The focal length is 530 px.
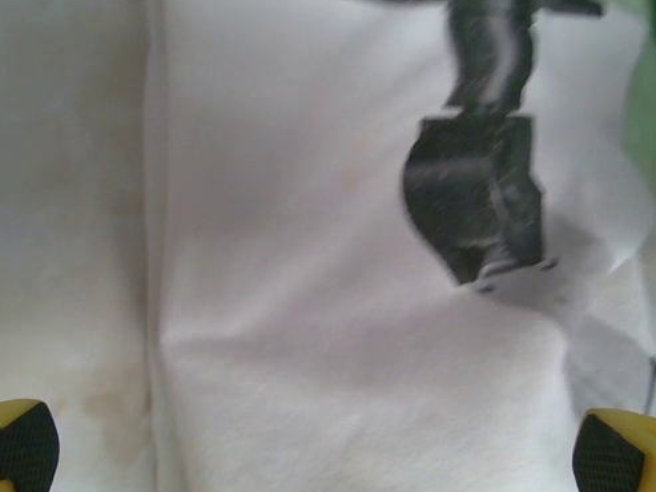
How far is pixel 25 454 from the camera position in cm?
8.5

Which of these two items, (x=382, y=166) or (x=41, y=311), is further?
(x=382, y=166)

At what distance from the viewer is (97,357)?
13.4 centimetres

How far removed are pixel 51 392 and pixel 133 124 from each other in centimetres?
7.3

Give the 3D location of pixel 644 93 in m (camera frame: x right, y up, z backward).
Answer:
(0.178, 0.086, -0.297)

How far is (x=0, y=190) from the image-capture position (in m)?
0.123

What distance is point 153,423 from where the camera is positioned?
0.142 m

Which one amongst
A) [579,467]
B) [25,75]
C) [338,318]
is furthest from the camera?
[338,318]

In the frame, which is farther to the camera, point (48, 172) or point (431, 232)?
point (431, 232)

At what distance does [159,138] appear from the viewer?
145 millimetres

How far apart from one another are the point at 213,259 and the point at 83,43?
2.63 inches

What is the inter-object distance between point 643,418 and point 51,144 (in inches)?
5.53

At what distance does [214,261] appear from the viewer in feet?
0.465

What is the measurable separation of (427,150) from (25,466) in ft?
0.462

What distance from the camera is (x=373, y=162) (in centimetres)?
16.7

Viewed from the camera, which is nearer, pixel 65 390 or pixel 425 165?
pixel 65 390

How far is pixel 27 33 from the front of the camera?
12.7 centimetres

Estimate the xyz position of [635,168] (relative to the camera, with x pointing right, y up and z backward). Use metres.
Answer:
(0.168, 0.043, -0.288)

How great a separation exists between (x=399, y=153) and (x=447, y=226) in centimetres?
2.9

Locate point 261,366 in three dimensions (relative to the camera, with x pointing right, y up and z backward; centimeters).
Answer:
(-1.8, -3.3, -14.2)

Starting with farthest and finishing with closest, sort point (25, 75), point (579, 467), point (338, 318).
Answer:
point (338, 318), point (25, 75), point (579, 467)

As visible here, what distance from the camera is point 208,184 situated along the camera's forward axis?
0.468 ft

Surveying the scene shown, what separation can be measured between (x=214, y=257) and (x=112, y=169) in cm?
3.6
